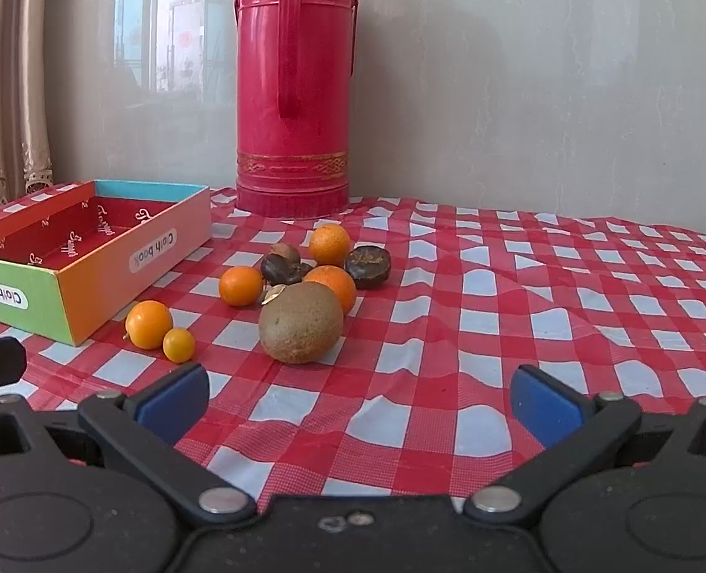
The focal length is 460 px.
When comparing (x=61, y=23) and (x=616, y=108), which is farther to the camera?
(x=61, y=23)

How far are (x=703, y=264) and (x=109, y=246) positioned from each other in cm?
63.2

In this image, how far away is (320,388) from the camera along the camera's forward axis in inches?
10.54

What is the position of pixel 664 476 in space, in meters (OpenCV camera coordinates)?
(0.048, 0.030, 0.055)

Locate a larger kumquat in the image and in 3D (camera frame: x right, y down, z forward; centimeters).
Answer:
[148,324], at (-13.3, 2.6, 28.1)

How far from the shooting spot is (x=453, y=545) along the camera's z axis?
50 millimetres

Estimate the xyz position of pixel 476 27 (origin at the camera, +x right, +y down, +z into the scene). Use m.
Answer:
(0.171, -0.357, 0.552)

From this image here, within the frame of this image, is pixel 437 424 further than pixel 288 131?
No

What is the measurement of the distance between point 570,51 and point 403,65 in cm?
24.2

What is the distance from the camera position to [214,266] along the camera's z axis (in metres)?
0.42

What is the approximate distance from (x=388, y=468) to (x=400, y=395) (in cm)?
5.8

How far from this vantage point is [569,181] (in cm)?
60.7

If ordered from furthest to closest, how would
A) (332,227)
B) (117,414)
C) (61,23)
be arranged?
(61,23), (332,227), (117,414)

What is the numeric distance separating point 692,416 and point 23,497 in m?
0.12

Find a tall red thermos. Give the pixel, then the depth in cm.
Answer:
(298, 73), 46.3 cm

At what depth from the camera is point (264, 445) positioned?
0.22 m

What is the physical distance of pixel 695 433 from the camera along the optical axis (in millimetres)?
66

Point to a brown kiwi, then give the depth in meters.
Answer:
[300, 322], 0.273 meters

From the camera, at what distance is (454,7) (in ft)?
1.79

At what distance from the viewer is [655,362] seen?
0.28 metres
